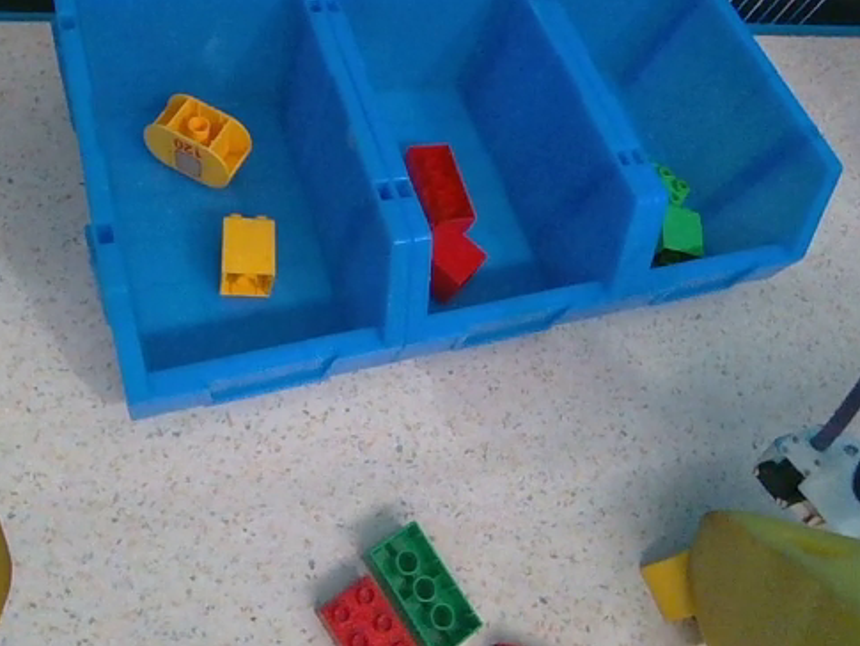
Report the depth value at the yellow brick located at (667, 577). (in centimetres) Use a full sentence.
The yellow brick located at (667, 577) lies at roughly 40.3 cm from the camera.

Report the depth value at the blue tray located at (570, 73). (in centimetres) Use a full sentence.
The blue tray located at (570, 73) lies at roughly 43.2 cm from the camera.

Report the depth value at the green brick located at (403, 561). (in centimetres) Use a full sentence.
The green brick located at (403, 561) lies at roughly 37.8 cm from the camera.

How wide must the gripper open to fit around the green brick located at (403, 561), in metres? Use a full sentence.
The physical width of the green brick located at (403, 561) comes out to 0.035 m.

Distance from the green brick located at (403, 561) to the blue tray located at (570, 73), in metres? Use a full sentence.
The straight-line distance between the blue tray located at (570, 73) and the green brick located at (403, 561) is 0.311 m.

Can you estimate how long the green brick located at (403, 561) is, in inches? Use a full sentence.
The actual length of the green brick located at (403, 561) is close to 2.5 in.

